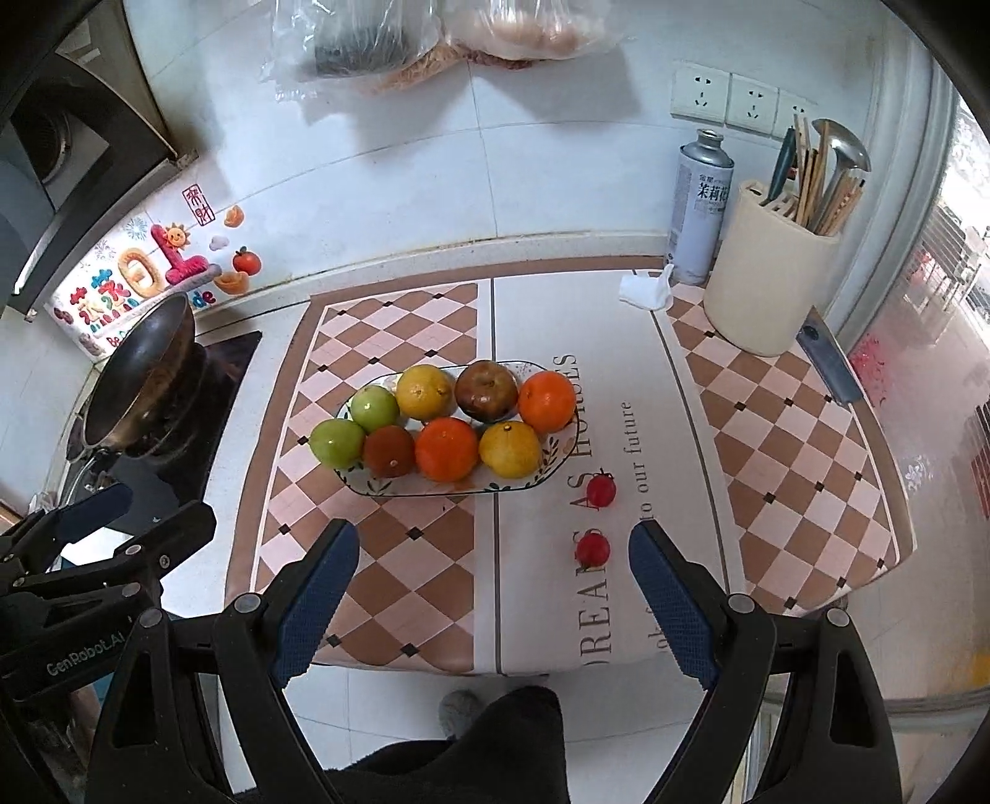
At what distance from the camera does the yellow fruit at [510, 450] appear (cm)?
34.5 cm
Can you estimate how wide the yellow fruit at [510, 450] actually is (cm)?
5.7 cm
